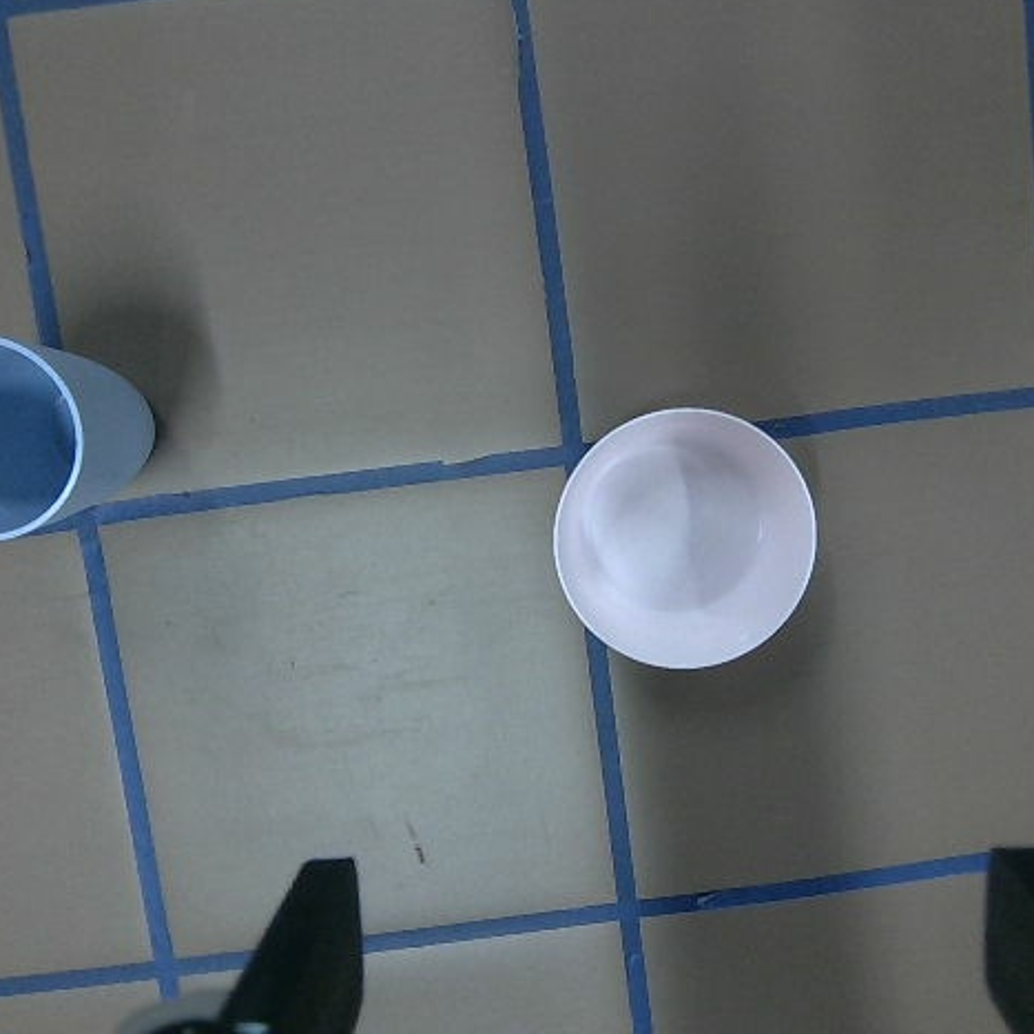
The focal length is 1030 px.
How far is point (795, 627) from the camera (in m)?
0.514
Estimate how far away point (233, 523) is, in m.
0.502
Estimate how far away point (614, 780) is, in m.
0.522
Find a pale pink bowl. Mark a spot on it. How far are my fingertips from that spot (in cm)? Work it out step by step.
Where the fingertips would meet: pixel (665, 874), depth ~ 16.0 cm
Pale pink bowl: pixel (685, 536), depth ~ 50.5 cm
Ahead = object depth - fingertip depth = 50.5 - 16.0 = 34.5 cm
Right of the fingertips ~ 3.6 cm
Down from the fingertips ~ -4.3 cm
Total distance = sqrt(ahead**2 + right**2 + down**2) = sqrt(34.5**2 + 3.6**2 + (-4.3)**2) = 35.0 cm
